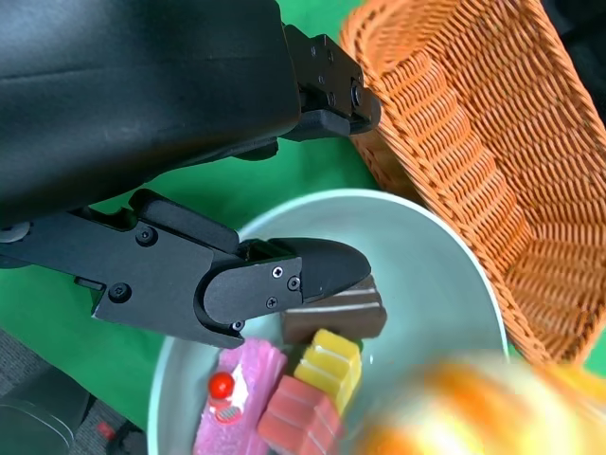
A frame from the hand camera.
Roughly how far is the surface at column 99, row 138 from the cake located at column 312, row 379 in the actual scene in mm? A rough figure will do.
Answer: Looks like 182 millimeters.
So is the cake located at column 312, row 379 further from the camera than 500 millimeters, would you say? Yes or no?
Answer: No.
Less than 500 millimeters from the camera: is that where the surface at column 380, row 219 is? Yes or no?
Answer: Yes.
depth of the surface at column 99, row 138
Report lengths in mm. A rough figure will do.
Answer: The depth is 63 millimeters.
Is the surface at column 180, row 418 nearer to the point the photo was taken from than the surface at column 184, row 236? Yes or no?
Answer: No.
